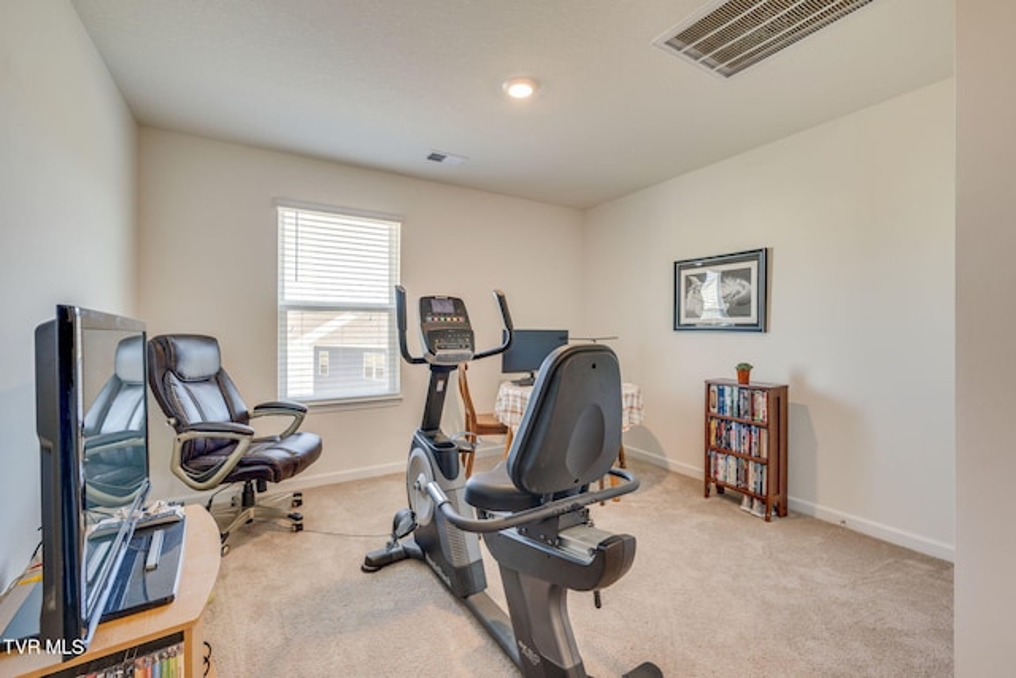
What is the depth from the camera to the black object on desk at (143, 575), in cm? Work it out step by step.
Edges: (184, 517), (102, 621)
Physical size parallel to the image plane ≈ 36.0 cm
Size in pixels = sqrt((184 - 102)^2 + (621 - 517)^2) = 132 px
Focal length ≈ 450 px
Depth = focal length * physical size / size in pixels = 450 * 36.0 / 132 = 122.7 cm
